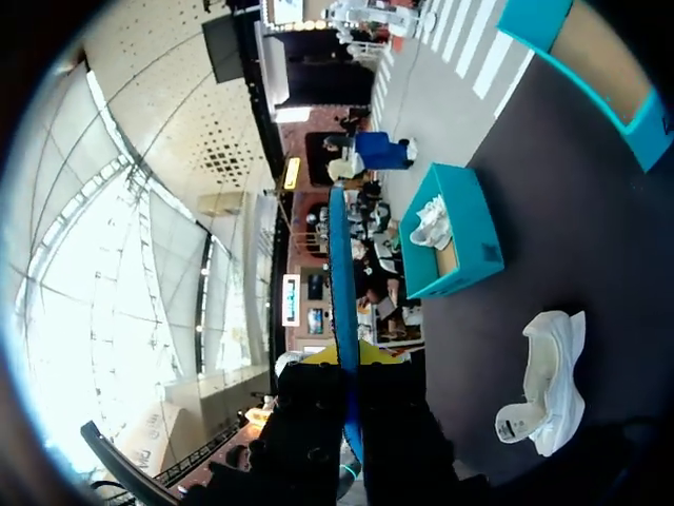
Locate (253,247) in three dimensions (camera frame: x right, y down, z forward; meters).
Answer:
(-3.187, -0.397, 6.692)

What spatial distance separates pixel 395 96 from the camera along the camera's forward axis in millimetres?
3356

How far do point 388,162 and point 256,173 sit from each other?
4.994 meters

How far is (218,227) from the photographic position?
5.713 meters

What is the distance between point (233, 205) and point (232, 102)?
313.5cm

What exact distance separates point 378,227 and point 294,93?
4.711 metres

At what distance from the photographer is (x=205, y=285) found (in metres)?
5.123

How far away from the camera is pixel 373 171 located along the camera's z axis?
5373 mm

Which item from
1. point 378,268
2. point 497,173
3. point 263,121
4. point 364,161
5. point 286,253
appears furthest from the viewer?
point 286,253

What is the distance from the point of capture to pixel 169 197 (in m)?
4.161

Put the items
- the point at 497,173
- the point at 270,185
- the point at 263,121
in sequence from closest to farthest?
the point at 497,173 < the point at 263,121 < the point at 270,185

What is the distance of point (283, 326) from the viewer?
7.073 m

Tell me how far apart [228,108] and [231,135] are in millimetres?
908

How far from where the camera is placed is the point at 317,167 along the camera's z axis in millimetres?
6629

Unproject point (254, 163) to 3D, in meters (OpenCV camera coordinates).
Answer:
(-3.045, -2.986, 6.011)

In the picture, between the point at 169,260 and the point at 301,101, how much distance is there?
5657mm

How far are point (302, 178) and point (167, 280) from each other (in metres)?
5.028

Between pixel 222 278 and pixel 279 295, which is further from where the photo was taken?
pixel 279 295

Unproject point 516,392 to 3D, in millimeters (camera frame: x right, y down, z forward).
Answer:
(379, 306, 333)

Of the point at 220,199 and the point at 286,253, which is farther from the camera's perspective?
the point at 286,253

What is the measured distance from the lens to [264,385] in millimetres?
6134

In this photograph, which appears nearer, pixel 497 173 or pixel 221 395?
pixel 497 173

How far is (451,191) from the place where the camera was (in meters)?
0.489
